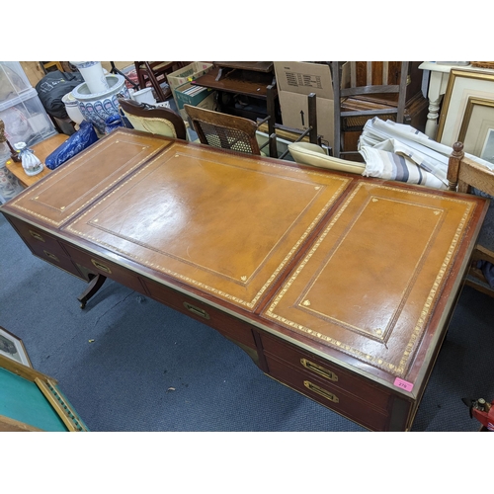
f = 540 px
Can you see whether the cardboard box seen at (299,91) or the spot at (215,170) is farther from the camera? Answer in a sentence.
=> The cardboard box seen at (299,91) is the more distant one.
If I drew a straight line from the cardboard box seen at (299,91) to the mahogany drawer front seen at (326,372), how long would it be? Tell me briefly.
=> About 2.0 m, straight-line.
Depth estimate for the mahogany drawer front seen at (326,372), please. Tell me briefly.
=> Roughly 1.6 m from the viewpoint.
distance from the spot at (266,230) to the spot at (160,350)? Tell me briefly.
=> About 0.9 m, straight-line.
